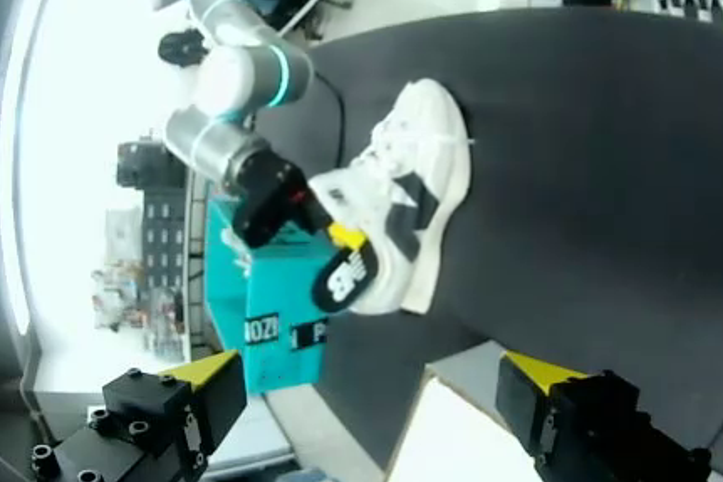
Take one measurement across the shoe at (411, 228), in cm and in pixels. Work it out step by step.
Real span ~ 21.4 cm
Edges: (376, 124), (433, 293)
Apparent span = sqrt((433 - 376)**2 + (293 - 124)**2) = 178 px
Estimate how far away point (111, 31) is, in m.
2.116
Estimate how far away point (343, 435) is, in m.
2.024
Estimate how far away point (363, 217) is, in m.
0.394
